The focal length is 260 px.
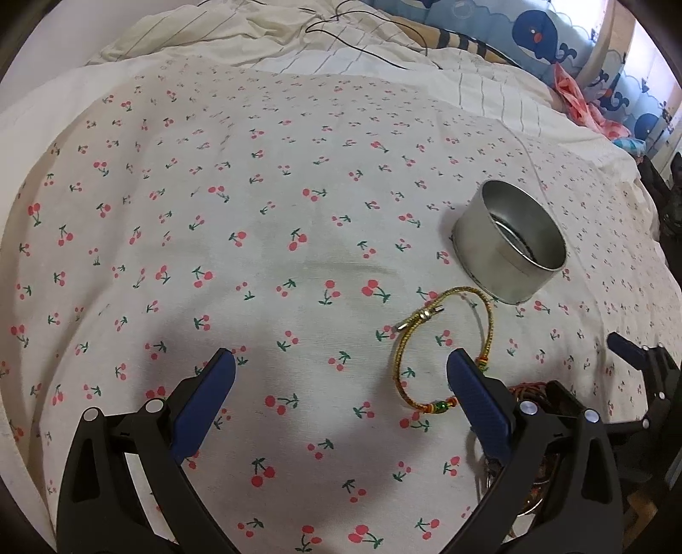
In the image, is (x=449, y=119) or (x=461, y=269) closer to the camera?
(x=461, y=269)

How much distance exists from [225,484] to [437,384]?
13.7cm

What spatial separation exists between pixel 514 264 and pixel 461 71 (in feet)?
1.786

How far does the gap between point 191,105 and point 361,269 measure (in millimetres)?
313

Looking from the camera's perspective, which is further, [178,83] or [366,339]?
[178,83]

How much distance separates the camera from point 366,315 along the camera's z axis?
16.1 cm

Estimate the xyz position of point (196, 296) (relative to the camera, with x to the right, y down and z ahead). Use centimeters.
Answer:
(-9.3, 1.2, 15.3)

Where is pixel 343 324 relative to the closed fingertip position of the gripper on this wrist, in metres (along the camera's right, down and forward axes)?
(0.003, -0.006, 0.028)

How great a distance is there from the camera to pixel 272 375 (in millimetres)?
140

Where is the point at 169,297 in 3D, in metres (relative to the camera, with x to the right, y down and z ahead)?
(-0.113, 0.013, 0.148)

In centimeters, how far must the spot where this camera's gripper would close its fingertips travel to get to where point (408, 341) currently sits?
5.0

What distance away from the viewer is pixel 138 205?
0.183 m

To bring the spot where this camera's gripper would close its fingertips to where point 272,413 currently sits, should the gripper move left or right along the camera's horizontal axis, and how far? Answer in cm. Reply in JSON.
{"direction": "left", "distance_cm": 3.6}

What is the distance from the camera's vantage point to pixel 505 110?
1.326ft

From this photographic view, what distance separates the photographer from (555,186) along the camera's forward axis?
11.17 inches

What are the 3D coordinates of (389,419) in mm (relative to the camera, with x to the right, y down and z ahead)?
(29, 81, 134)

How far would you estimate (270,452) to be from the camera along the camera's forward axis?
11.3 centimetres

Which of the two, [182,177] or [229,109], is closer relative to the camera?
[182,177]

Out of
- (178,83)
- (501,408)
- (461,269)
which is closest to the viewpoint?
(501,408)

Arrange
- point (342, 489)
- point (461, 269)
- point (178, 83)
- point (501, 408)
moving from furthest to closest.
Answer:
point (178, 83) > point (461, 269) > point (342, 489) > point (501, 408)

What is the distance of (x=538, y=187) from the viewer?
0.273 m

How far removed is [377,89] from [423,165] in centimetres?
21.2

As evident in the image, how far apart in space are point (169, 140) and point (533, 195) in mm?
446

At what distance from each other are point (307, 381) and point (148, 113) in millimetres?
313

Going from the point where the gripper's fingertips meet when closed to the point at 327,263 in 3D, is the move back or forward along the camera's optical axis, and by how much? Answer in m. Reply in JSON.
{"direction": "forward", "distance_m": 0.044}

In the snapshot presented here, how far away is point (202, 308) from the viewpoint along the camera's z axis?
151 mm

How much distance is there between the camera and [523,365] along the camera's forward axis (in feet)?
0.494
